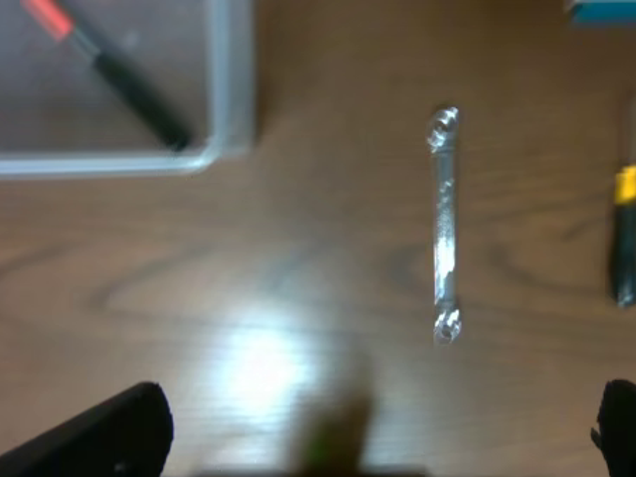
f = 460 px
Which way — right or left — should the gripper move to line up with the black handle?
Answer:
left
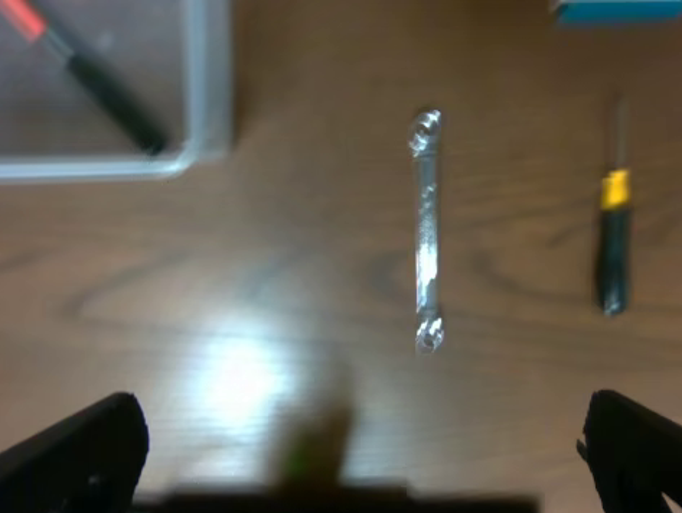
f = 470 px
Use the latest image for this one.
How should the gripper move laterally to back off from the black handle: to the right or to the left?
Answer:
right
